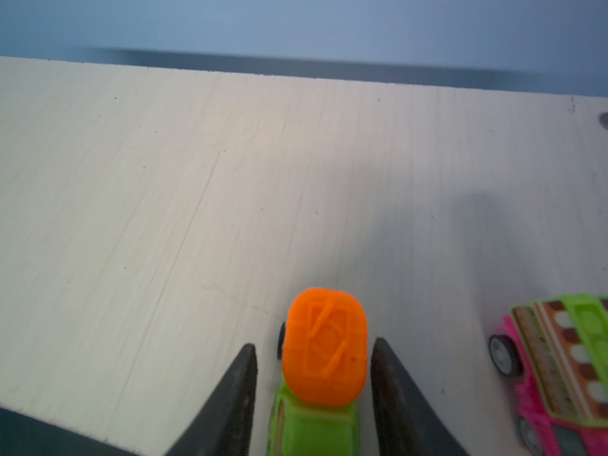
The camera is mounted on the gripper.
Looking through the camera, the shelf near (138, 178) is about 15.0 centimeters away.
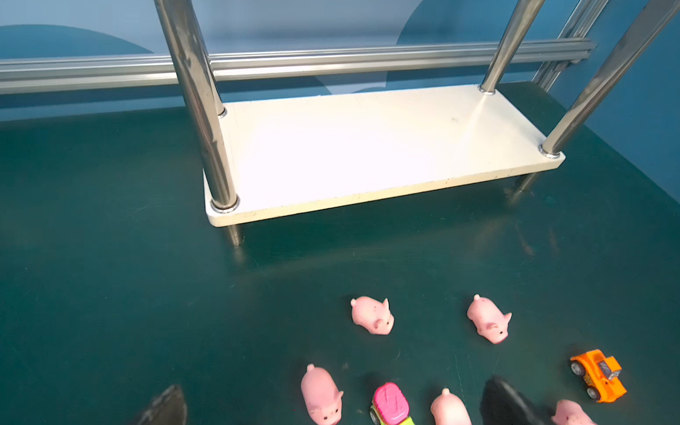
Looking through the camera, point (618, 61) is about 34.2 centimeters away.
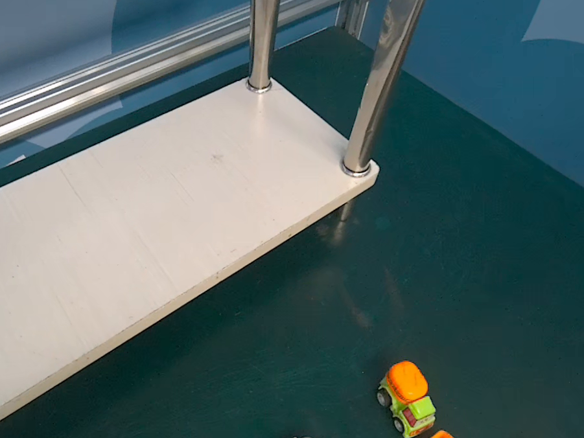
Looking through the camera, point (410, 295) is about 45.7 centimeters away.
